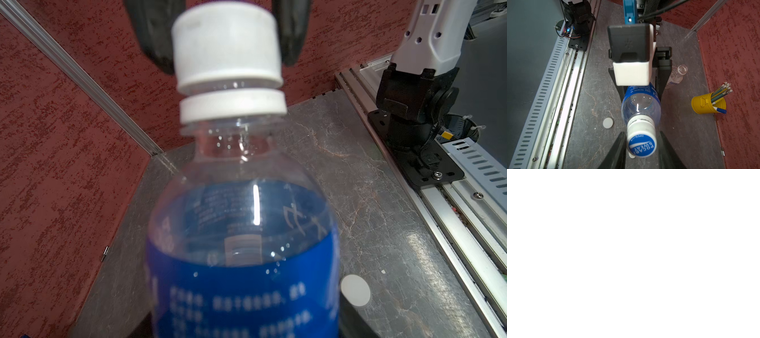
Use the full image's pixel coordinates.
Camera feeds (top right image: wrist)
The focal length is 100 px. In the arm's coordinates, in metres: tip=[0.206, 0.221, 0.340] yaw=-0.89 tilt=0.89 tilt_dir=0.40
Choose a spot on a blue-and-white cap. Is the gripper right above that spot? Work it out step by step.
Blue-and-white cap: pixel (641, 145)
Going straight down, the gripper lands at: (641, 137)
Gap right in the image ≈ -0.003 m
Gap up in the image ≈ -0.005 m
Image right, in the arm's axes = (cos(yaw), sin(yaw)) = (cos(-0.89), sin(-0.89)) = (0.629, -0.777)
Image up, in the arm's axes = (-sin(yaw), cos(yaw)) = (0.777, 0.629)
Move = gap right * image right + gap up * image up = -0.003 * (0.629, -0.777) + (-0.005) * (0.777, 0.629) = (-0.006, -0.001) m
New position = tip + move = (0.206, 0.221) + (-0.006, -0.001) = (0.200, 0.220) m
Distance to move = sqrt((-0.006)^2 + (-0.001)^2) = 0.006 m
Lined up (within 0.02 m)? 0.006 < 0.02, so yes
